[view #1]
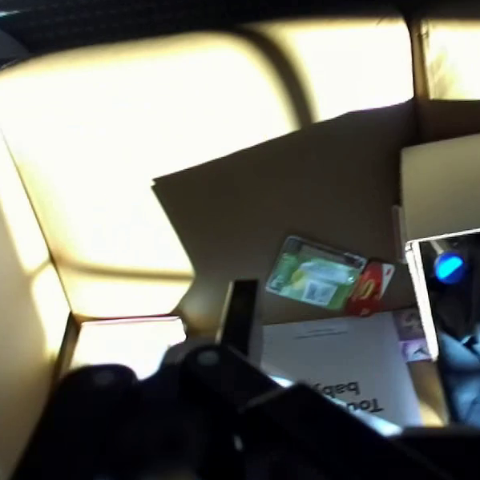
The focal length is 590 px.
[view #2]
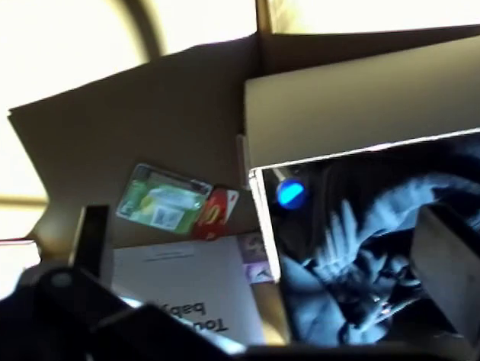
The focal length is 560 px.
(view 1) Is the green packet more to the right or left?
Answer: Right
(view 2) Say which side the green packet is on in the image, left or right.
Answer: Left
